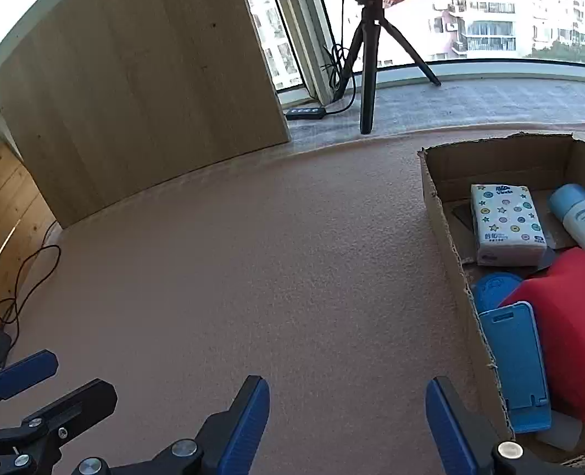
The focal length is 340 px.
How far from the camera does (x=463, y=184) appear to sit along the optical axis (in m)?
0.285

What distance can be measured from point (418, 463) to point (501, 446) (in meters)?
0.139

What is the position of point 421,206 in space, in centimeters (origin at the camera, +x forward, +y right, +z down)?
(31.4, 12.4, -3.3)

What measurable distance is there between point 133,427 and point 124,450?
0.025m

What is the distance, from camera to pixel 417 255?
27.5 centimetres

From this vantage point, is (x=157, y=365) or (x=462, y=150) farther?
(x=157, y=365)

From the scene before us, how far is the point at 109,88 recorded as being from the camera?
46.0 cm

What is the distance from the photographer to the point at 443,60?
51.6 cm

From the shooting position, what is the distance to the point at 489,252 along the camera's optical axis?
0.221 metres

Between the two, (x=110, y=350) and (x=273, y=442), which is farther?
(x=110, y=350)

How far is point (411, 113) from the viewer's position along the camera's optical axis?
0.451m

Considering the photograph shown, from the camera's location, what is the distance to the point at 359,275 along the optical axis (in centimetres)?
28.1

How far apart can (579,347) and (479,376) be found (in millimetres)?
66

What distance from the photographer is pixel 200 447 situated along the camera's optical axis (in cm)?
7.2

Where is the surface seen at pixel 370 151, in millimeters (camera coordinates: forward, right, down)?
(405, 93, -109)

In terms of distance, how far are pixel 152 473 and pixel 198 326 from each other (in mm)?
252

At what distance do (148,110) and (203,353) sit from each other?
396 mm

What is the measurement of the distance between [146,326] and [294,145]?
1.023 ft

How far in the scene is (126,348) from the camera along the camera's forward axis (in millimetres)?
324

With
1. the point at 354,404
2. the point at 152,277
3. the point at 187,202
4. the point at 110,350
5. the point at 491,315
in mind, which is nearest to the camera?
the point at 491,315

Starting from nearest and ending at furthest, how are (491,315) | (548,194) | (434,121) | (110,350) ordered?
(491,315)
(548,194)
(110,350)
(434,121)

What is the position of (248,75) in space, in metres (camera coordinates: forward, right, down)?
(0.437, -0.068, -0.229)
